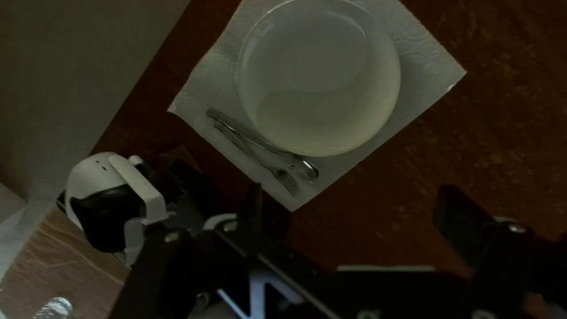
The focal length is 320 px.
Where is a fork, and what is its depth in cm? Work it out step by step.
Location: (284, 177)
Endpoints: (220, 122), (298, 191)
Apparent size = √((298 − 220)² + (191 − 122)²) = 104 px
True size ≈ 17.5 cm
Depth = focal length × true size ÷ apparent size = 320 × 17.5 ÷ 104 = 53.8 cm
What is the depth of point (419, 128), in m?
0.469
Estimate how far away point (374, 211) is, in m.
0.554
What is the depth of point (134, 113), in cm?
54.9
